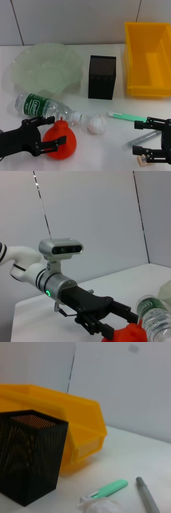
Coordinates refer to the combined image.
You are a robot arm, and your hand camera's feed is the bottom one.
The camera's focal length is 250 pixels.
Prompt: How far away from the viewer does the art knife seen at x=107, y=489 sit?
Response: 38.8 centimeters.

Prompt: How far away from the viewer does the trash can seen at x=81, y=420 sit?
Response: 52.1 centimeters.

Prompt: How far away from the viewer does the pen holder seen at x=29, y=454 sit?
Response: 29.6 centimeters.

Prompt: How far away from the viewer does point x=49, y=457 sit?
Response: 32.7 centimeters.

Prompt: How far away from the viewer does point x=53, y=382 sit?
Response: 78.8 centimeters.

